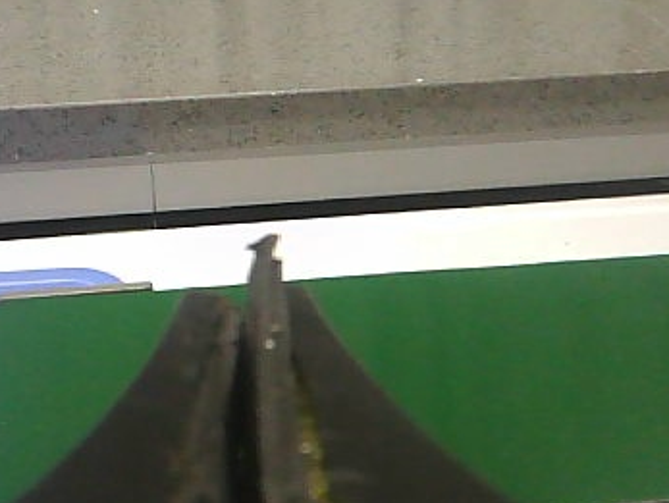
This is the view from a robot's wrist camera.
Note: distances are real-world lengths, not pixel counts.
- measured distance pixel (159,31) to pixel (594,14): 32 centimeters
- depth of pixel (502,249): 61 centimeters
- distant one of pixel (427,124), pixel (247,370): Pixel (427,124)
